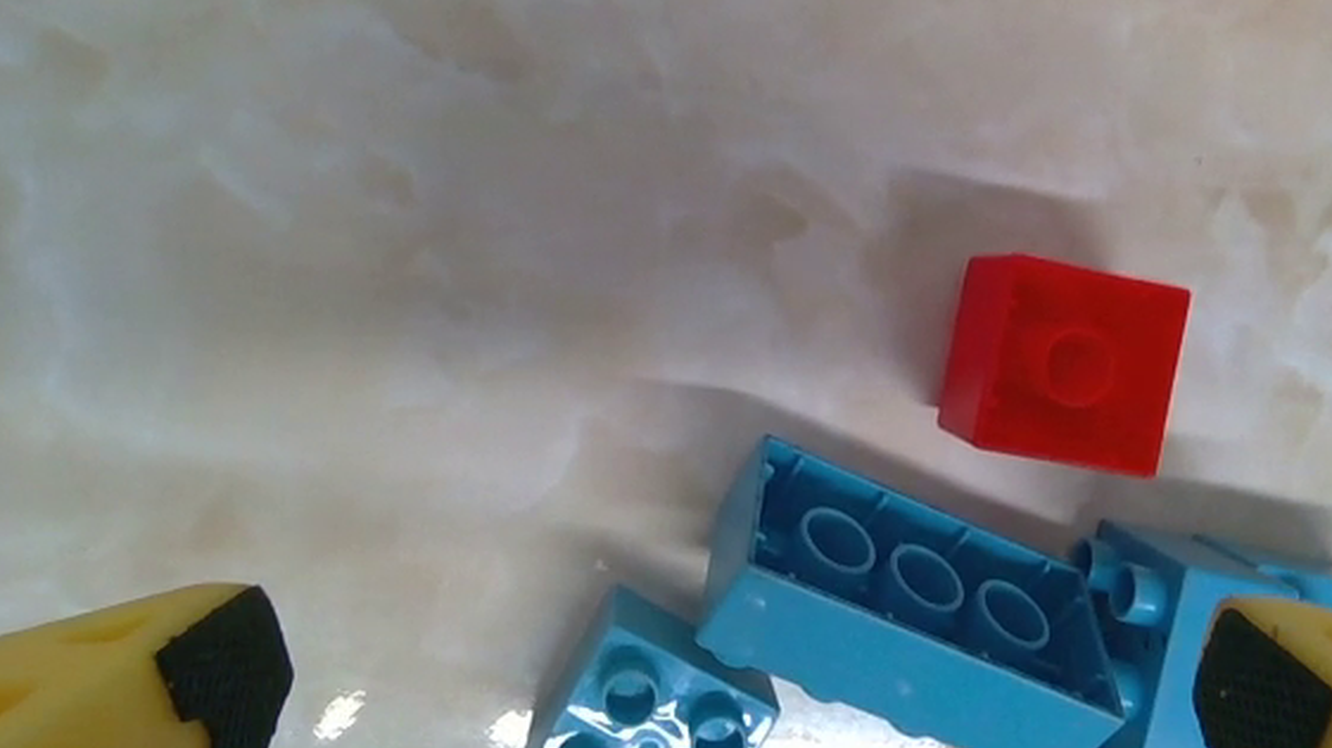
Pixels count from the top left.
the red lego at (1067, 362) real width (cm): 4
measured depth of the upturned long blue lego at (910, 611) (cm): 15
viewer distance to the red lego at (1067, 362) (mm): 152
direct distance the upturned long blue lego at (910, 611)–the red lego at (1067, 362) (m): 0.05
